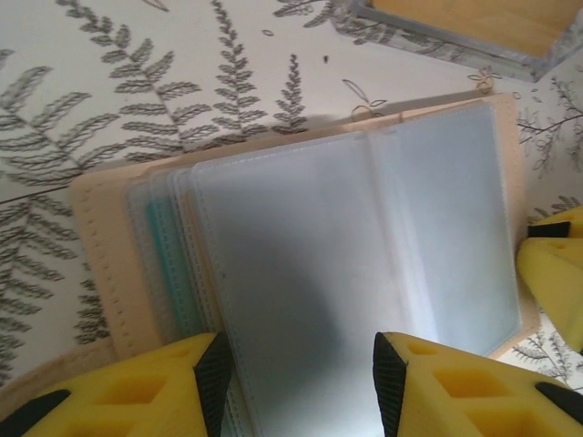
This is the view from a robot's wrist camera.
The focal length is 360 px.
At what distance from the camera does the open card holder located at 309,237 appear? ~10.8 centimeters
